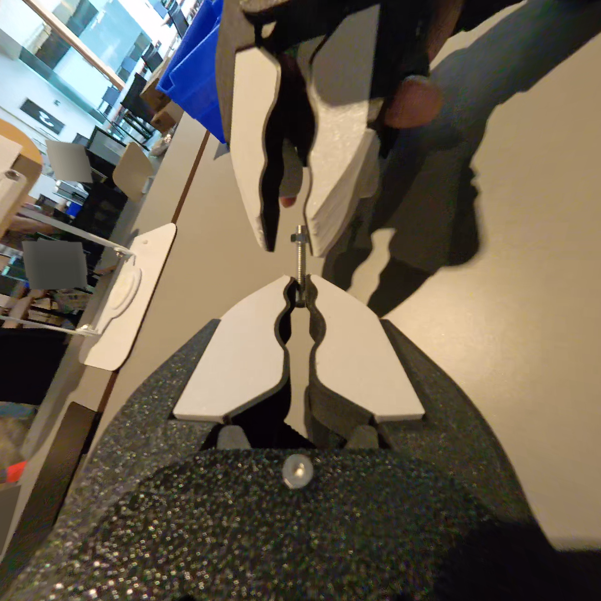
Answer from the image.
Q: Depth estimate for the nut at pixel 300,237, please. A rough figure will do.
A: 135 mm
Q: Tell me the depth offset from the spot at pixel 321,419 to the spot at pixel 136,1. A rough figure will do.
A: 4827 mm
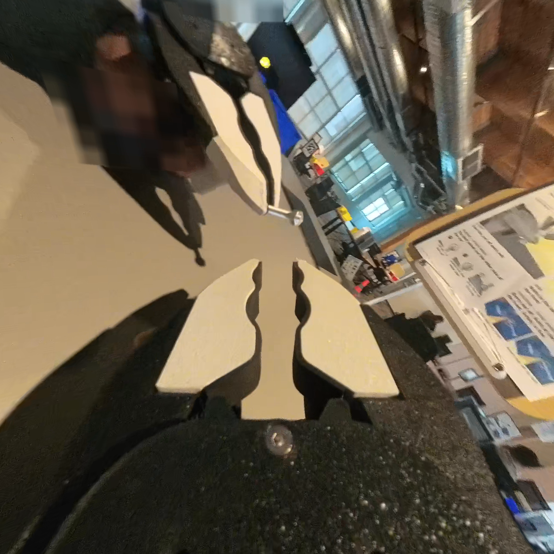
Q: Depth estimate for the spot at pixel 249,45, please. A rough figure will do.
A: 4102 mm
Q: Tell me the depth offset from the bolt at pixel 284,214 to the spot at pixel 486,123. A rough figure will do.
A: 3735 mm
